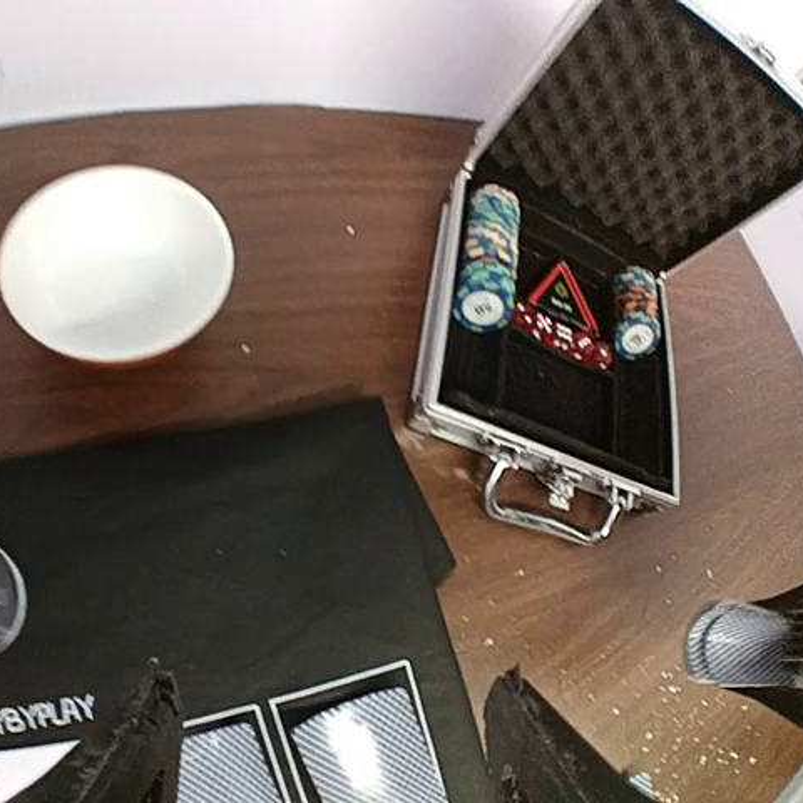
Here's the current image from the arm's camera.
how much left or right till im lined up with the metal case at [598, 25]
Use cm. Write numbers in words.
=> Fifteen centimetres right.
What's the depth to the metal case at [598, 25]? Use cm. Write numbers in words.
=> Twenty-five centimetres.
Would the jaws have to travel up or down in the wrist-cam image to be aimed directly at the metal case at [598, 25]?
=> Up.
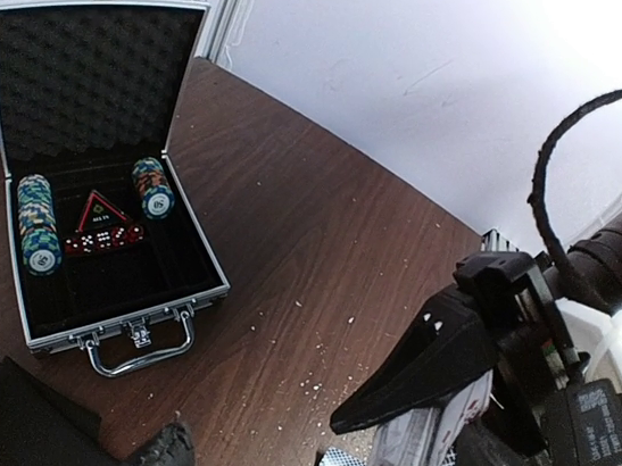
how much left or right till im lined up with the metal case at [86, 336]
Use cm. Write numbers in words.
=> Twenty-one centimetres left.
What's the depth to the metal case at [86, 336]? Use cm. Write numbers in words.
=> Twenty-eight centimetres.
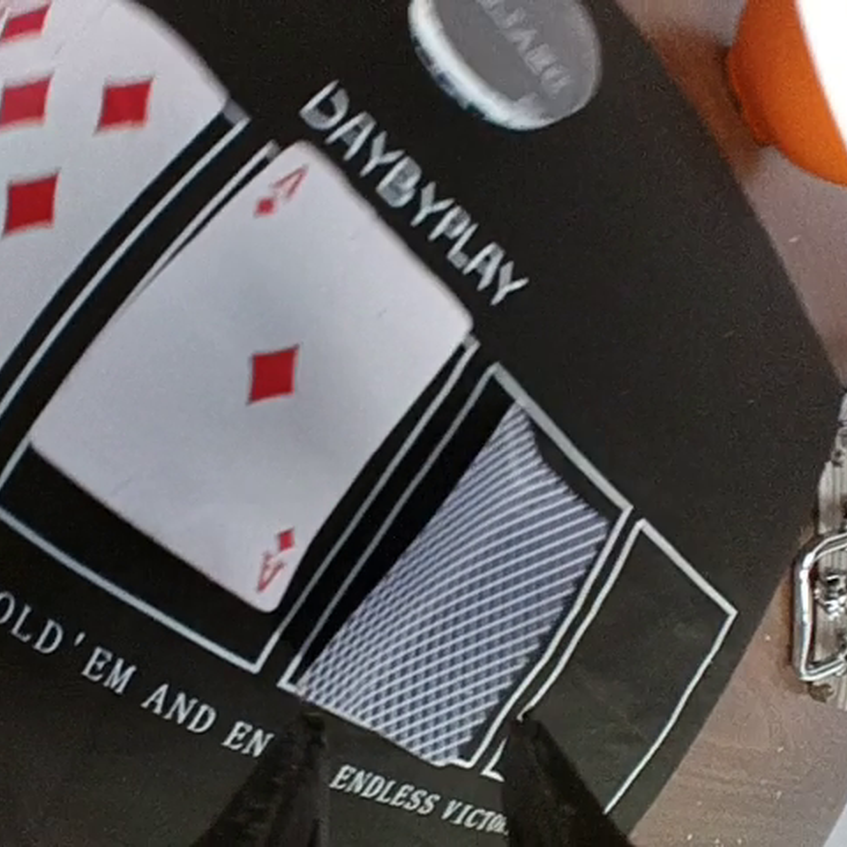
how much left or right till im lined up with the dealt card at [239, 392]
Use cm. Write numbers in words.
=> Four centimetres left.
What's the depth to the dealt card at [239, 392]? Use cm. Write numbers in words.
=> Twelve centimetres.
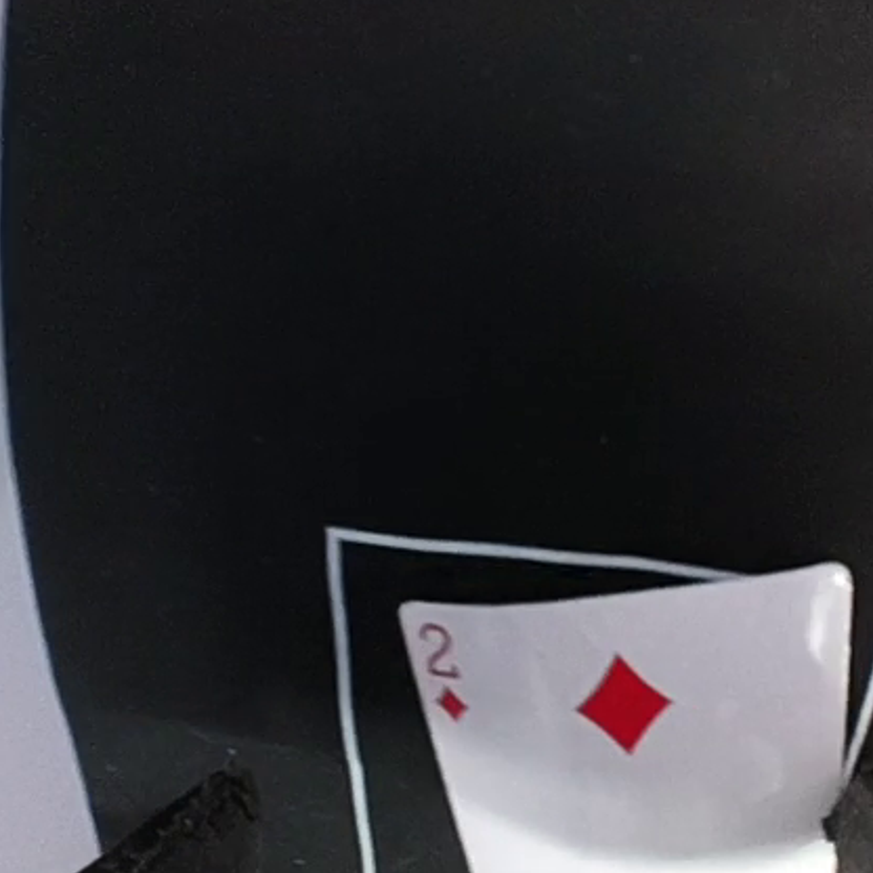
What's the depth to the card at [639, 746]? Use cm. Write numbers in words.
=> Nine centimetres.
